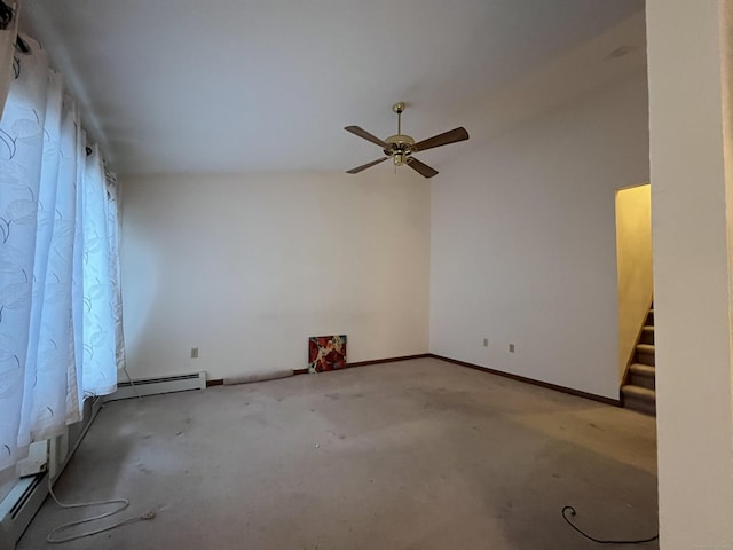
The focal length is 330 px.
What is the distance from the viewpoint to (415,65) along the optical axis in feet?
7.81

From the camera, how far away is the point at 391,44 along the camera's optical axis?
6.89 ft

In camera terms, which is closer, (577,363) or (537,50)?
(537,50)

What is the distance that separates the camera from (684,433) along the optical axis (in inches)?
24.8

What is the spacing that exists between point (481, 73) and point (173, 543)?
11.7 feet

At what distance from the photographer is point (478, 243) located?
180 inches

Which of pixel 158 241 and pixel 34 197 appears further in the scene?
pixel 158 241

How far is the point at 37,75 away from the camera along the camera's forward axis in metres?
1.32

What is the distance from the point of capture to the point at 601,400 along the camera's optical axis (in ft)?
10.4

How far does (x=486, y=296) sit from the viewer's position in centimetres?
445

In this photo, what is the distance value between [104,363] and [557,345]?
417 centimetres

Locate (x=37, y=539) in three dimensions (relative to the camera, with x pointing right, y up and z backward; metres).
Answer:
(-1.49, -1.19, -1.47)

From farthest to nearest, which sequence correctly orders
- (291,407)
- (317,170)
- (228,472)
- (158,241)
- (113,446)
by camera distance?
(317,170) → (158,241) → (291,407) → (113,446) → (228,472)

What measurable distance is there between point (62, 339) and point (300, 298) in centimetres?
293

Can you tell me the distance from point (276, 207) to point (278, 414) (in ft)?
8.39

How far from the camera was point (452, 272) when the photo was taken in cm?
495

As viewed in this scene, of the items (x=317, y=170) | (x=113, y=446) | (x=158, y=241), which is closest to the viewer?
(x=113, y=446)

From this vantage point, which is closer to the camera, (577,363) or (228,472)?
(228,472)

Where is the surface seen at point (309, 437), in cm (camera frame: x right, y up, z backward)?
(-43, -123, -248)

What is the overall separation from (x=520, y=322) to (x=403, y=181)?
270 cm

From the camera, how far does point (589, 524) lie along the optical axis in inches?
61.2

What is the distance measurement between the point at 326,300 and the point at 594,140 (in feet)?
11.8

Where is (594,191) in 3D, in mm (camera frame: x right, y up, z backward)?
(2332, 847, -3336)
